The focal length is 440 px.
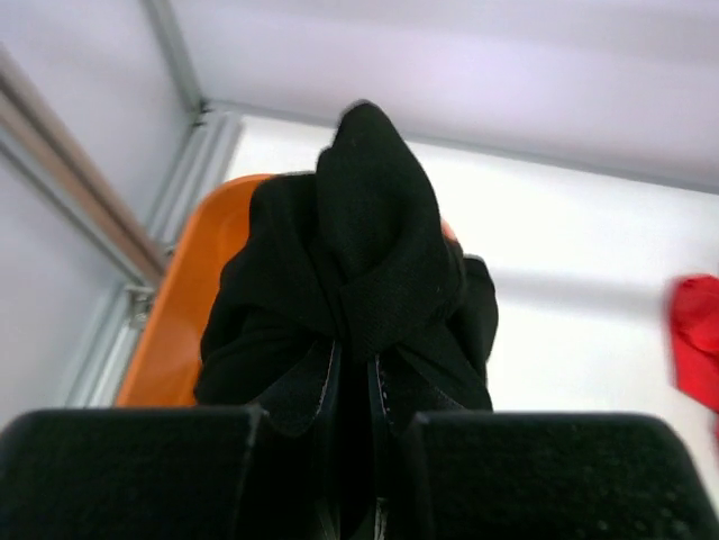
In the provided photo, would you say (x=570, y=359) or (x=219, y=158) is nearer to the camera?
(x=570, y=359)

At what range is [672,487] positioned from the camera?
31 millimetres

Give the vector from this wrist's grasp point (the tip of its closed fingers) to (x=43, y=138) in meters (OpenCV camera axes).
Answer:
(-0.225, -0.115, 0.161)

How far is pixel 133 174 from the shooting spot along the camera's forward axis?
60.9cm

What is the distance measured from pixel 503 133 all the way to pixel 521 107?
55 mm

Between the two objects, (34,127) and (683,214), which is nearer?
(34,127)

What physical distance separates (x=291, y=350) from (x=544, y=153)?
708 mm

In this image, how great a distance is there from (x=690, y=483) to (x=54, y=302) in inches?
23.62

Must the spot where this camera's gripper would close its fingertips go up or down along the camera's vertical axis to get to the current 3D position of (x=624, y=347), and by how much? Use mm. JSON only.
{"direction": "down", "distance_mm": 77}

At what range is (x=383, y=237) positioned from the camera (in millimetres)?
133

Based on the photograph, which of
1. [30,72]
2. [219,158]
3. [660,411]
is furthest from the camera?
[219,158]

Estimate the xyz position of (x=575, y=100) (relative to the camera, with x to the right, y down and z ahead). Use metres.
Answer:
(0.304, -0.250, 0.621)

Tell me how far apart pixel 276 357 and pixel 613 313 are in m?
0.608

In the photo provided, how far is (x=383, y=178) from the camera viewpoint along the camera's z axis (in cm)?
13.9

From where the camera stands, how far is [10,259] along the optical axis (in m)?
0.430

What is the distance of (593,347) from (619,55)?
14.77 inches

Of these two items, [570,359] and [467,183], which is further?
[467,183]

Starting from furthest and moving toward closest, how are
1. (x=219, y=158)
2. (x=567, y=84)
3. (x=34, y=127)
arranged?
(x=219, y=158) > (x=567, y=84) > (x=34, y=127)

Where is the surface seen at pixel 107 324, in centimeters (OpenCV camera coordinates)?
(-32.9, 6.1, 56.5)

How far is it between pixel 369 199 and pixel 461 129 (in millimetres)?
626

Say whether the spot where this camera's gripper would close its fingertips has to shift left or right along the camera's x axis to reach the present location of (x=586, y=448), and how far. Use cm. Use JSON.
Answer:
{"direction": "right", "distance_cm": 1.8}

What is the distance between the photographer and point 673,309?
1.979 feet

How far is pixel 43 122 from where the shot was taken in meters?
0.303

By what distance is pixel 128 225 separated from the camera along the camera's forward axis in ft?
1.395

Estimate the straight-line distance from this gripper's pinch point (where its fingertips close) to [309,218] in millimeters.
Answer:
40

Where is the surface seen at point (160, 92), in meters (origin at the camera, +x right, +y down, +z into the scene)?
(-0.301, -0.274, 0.650)

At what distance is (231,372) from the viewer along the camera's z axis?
5.16 inches
